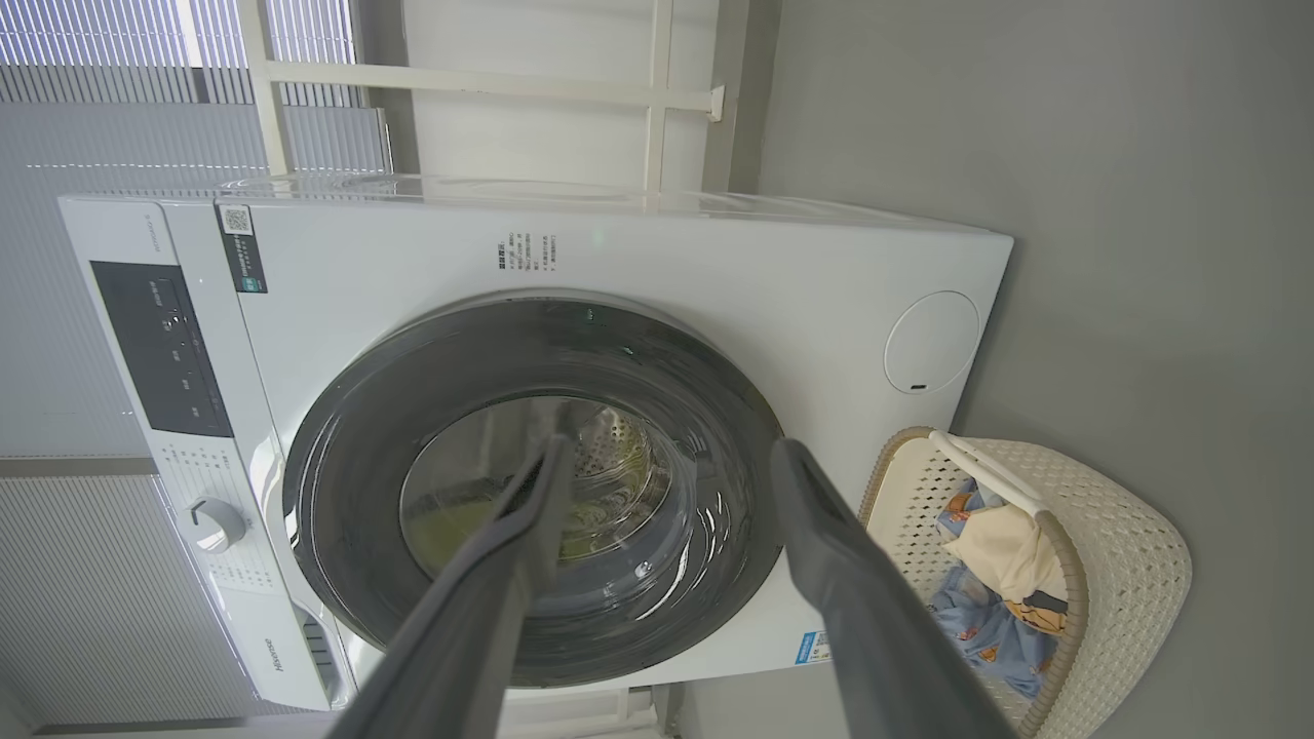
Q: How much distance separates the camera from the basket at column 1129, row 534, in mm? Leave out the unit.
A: 330
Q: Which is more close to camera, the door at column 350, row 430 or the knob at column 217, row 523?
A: door
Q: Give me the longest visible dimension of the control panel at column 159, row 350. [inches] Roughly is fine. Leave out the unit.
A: 6
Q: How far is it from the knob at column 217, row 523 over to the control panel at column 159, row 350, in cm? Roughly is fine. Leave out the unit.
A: 17
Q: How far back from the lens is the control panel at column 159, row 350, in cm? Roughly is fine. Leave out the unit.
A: 38
